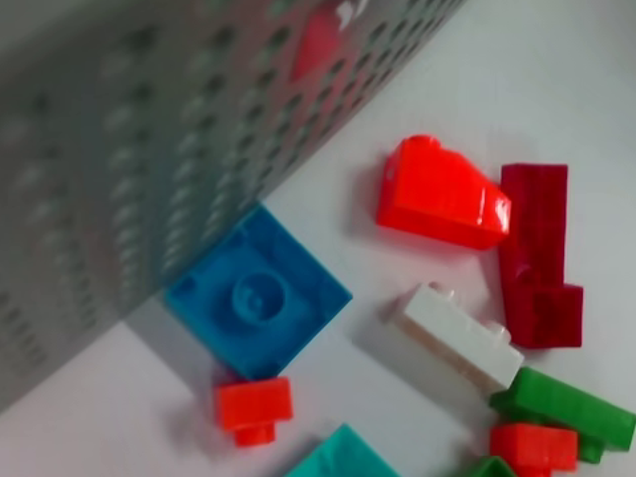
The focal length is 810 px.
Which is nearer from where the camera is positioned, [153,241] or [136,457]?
[153,241]

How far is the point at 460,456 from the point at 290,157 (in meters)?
0.086

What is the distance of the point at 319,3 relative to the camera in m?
0.095

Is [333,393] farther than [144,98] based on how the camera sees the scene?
Yes

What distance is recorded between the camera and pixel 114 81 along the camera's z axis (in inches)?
2.80

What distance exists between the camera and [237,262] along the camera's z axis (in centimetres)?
19.2

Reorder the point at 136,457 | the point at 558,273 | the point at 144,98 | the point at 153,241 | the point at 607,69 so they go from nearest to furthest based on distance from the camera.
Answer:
the point at 144,98 < the point at 153,241 < the point at 136,457 < the point at 558,273 < the point at 607,69

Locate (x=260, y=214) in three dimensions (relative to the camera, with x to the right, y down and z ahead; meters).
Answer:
(-0.014, -0.006, 0.194)

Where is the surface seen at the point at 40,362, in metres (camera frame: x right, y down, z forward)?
(-0.050, 0.022, 0.149)

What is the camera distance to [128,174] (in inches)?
3.72

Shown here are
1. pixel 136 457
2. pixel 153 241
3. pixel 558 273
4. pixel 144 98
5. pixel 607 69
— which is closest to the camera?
pixel 144 98

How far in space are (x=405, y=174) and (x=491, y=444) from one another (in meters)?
0.070

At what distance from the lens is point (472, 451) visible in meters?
0.199

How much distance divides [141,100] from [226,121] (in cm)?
2.8

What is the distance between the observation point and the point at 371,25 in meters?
0.126

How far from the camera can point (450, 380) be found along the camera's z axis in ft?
0.662

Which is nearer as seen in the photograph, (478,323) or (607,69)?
(478,323)

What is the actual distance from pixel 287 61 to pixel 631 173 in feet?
0.513

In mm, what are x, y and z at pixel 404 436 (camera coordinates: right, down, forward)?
(21, 48, 196)

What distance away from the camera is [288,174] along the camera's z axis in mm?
196

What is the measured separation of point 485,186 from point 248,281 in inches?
2.54

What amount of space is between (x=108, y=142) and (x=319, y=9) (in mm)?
32

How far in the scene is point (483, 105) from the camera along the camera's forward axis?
8.88 inches
